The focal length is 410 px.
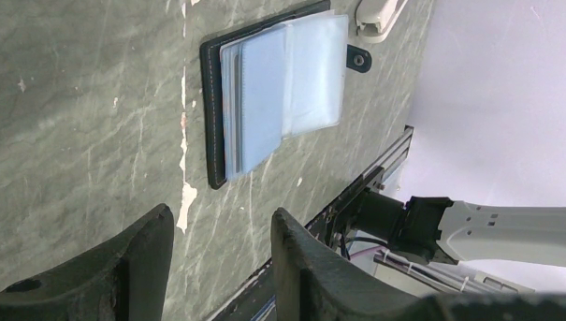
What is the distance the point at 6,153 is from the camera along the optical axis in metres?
0.15

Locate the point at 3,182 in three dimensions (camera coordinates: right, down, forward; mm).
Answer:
(-115, 9, 153)

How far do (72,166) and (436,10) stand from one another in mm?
732

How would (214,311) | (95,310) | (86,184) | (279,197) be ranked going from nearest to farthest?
(95,310) → (86,184) → (214,311) → (279,197)

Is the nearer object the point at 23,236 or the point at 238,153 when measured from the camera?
the point at 23,236

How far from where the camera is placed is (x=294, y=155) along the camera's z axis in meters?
0.40

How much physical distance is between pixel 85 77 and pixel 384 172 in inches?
24.02

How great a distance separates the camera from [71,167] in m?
0.18

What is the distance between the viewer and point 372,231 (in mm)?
603

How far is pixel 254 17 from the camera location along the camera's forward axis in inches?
10.65

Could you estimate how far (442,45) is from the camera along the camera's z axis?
76.5 cm

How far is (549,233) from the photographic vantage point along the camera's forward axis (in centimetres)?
43.5

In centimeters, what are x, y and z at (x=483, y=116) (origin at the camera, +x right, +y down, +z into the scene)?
(36.0, -7.9, 77.4)

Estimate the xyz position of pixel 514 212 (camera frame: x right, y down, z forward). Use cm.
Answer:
(25.5, 5.8, 47.7)

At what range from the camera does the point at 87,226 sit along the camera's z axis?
199mm

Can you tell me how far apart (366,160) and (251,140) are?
367 mm

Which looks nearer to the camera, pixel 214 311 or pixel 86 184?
pixel 86 184

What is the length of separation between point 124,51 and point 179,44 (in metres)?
0.04

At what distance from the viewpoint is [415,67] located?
0.71m

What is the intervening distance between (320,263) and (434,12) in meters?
0.77

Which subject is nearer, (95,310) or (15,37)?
(95,310)

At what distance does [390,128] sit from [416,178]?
0.775 feet

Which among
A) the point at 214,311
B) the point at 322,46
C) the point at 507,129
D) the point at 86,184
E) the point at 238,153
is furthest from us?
the point at 507,129
